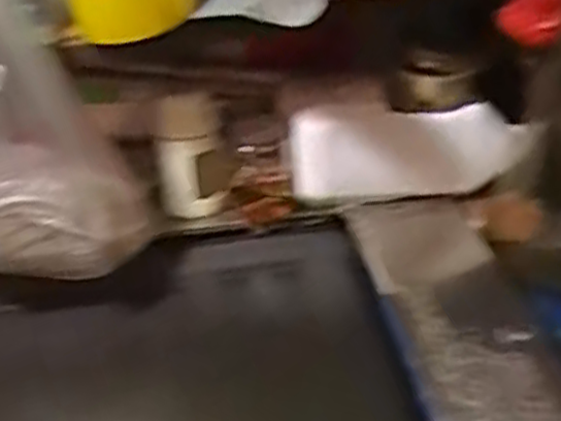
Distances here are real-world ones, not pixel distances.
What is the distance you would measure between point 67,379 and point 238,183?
311mm

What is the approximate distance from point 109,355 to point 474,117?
1.653 feet

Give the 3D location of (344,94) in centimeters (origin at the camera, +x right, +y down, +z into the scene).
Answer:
(7.9, -14.2, 97.1)

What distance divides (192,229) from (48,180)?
0.708ft

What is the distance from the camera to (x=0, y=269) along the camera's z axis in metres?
0.83

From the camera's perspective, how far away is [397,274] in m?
1.01

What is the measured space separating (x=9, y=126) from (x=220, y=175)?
0.29m

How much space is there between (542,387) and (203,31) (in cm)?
51.5

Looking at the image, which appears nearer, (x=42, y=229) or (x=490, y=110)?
(x=42, y=229)

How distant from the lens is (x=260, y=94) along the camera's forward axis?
1.09 metres

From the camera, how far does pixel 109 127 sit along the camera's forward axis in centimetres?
106.1

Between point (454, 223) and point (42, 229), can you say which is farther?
point (454, 223)

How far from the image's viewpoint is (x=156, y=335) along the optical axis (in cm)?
81.5

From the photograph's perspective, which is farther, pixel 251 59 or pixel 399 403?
pixel 251 59

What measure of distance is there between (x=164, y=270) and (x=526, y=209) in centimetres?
44.2

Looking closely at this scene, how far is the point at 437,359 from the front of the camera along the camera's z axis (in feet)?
2.37

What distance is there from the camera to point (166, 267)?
2.948ft

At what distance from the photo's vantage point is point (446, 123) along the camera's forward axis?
95.8 centimetres

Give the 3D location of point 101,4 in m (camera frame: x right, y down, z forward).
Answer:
(-0.188, -0.216, 0.827)

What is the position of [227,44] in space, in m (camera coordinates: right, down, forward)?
(-0.064, -0.199, 0.948)

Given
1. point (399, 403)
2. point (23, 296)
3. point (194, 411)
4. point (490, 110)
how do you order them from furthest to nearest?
point (490, 110)
point (23, 296)
point (194, 411)
point (399, 403)

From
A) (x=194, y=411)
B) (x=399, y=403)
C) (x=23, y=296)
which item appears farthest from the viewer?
(x=23, y=296)

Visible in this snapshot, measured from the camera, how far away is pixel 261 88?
107.9 cm
